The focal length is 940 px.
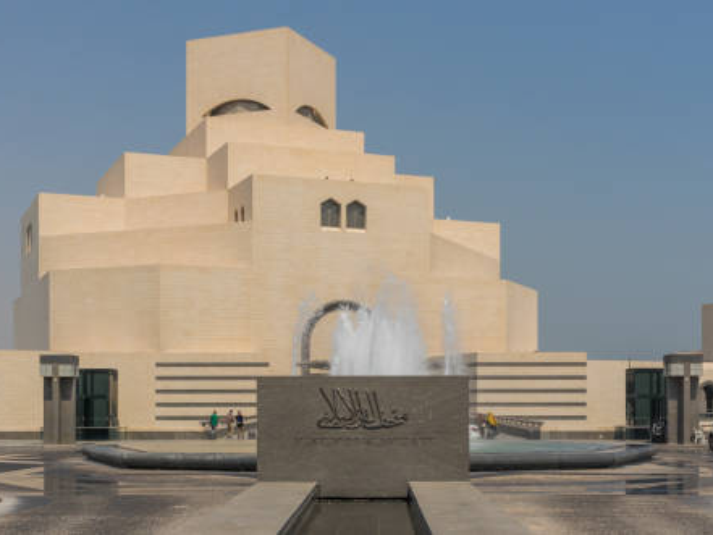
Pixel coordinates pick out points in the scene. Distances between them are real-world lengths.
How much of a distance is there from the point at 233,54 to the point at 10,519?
45.0 meters

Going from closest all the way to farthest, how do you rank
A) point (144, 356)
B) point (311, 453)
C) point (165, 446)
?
point (311, 453)
point (165, 446)
point (144, 356)

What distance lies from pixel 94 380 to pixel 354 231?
15.9m

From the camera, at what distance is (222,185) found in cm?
5364

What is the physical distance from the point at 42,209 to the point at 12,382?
13.6 meters

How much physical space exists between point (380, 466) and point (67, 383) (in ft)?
73.5

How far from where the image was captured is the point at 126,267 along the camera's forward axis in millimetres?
48192

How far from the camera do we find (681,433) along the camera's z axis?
3566cm

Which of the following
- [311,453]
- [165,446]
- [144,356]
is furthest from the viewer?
[144,356]

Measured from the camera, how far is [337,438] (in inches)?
756

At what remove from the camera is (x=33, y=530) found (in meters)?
15.4

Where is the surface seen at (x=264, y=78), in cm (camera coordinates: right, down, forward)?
(-556, -1142, 5721)

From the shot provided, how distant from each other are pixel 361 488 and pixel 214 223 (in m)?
33.8

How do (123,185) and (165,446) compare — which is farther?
(123,185)

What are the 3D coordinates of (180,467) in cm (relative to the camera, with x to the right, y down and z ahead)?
(-475, 541, 2564)

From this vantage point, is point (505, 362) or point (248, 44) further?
point (248, 44)

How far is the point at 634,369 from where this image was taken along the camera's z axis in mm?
40861

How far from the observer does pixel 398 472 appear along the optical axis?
19077 mm

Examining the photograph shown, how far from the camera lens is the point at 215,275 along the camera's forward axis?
158 feet

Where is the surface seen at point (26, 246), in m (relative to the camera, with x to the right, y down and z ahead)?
(-20.31, -1.30, 58.79)

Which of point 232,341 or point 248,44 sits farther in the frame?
point 248,44

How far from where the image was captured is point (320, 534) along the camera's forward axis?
14.8m

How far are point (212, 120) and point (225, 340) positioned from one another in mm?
14419
